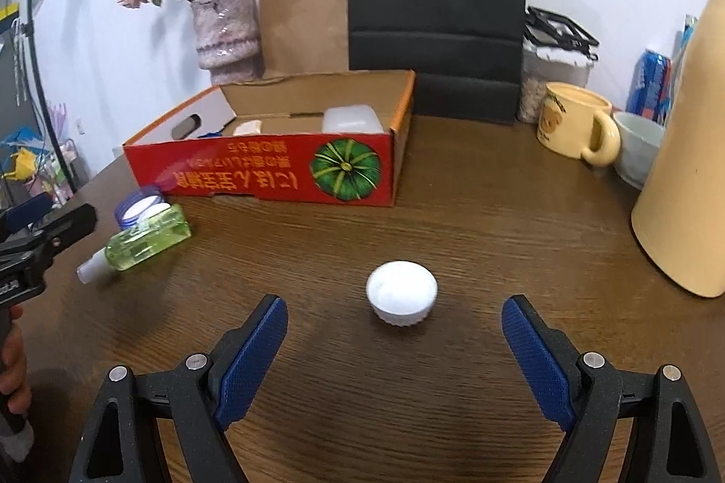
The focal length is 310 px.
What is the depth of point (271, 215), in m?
0.258
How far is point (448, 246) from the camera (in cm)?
22.7
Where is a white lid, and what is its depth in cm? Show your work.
Position in the image: (401, 291)
Opposite edges: (367, 293), (436, 293)
Size in pixels = 436 - 367 = 69 px
Physical size ~ 4.0 cm
Depth = focal length * physical size / size in pixels = 310 * 4.0 / 69 = 18.0 cm
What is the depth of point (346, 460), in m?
0.110
